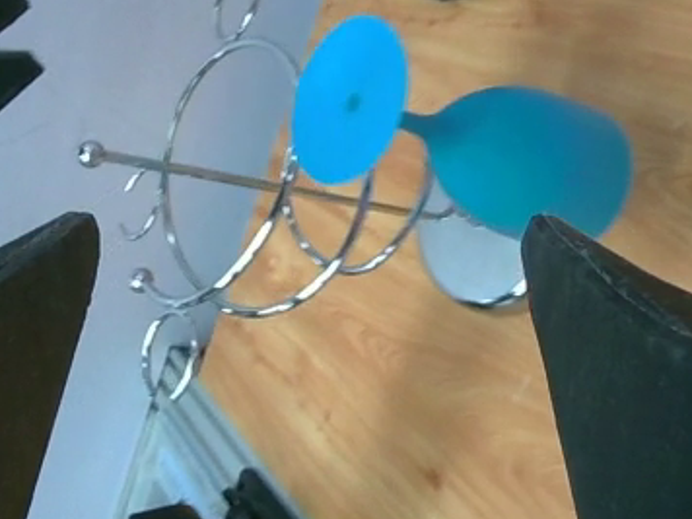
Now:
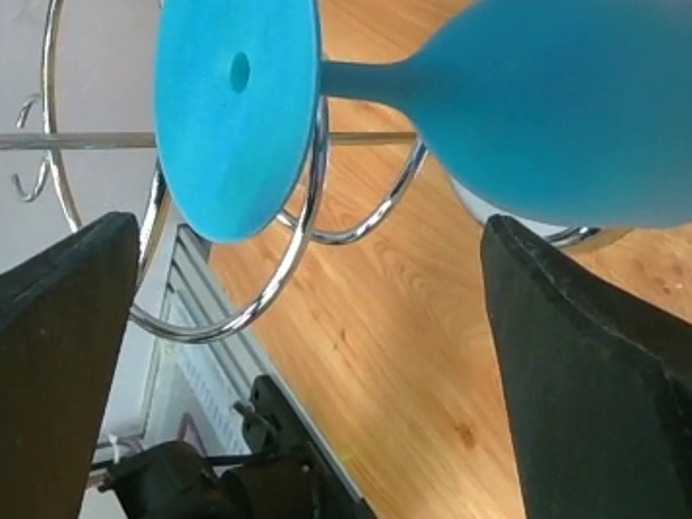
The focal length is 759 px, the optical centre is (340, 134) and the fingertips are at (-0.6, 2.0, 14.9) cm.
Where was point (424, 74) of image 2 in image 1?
[447, 123]
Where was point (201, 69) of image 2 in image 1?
[327, 101]
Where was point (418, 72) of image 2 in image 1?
[444, 121]
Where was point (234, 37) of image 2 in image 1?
[351, 85]
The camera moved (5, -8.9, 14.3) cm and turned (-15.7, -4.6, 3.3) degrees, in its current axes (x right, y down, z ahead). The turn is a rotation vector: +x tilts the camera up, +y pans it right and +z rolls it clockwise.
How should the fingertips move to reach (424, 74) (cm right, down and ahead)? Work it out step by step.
Match in image 1: (447, 123)
Lens distortion: small
Without the rotation = (447, 123) rotated by (15.7, 4.6, -3.3) degrees = (509, -102)
Disparity in y = -102 - 74 = -176 px
Pixels from centre = -102 - 134 = -236 px
Depth = (focal length * move down - pixels from centre * move ahead) / disparity = (759 * (-8.9) - (-236) * 14.3) / (-176) = (-6755.1 - (-3374.8)) / (-176) = -3380.3 / (-176) = 19.2 cm
Right of the camera = (x - centre x) * depth / focal length = (424 - 340) * 19.2 / 759 = 2.1 cm
Down from the camera = (y - centre y) * depth / focal length = (74 - 134) * 19.2 / 759 = -1.5 cm
From the fingertips = (right, down, depth) - fingertips = (2.1, -1.5, 19.2) - (-0.6, 2.0, 14.9) = (2.7, -3.5, 4.3) cm
If I closed now, would that point be between the fingertips? no
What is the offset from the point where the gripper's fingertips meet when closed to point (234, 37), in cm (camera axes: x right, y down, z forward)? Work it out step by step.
Match in image 1: (351, 85)
Lens distortion: small
Without the rotation = (351, 85) rotated by (15.7, 4.6, -3.3) degrees = (406, -136)
Disparity in y = -136 - 37 = -173 px
Pixels from centre = -136 - 134 = -270 px
Depth = (focal length * move down - pixels from centre * move ahead) / disparity = (759 * (-8.9) - (-270) * 14.3) / (-173) = (-6755.1 - (-3861)) / (-173) = -2894.1 / (-173) = 16.7 cm
Right of the camera = (x - centre x) * depth / focal length = (234 - 340) * 16.7 / 759 = -2.3 cm
Down from the camera = (y - centre y) * depth / focal length = (37 - 134) * 16.7 / 759 = -2.1 cm
From the fingertips = (right, down, depth) - fingertips = (-2.3, -2.1, 16.7) - (-0.6, 2.0, 14.9) = (-1.7, -4.1, 1.8) cm
If I closed now, would that point be between the fingertips? no
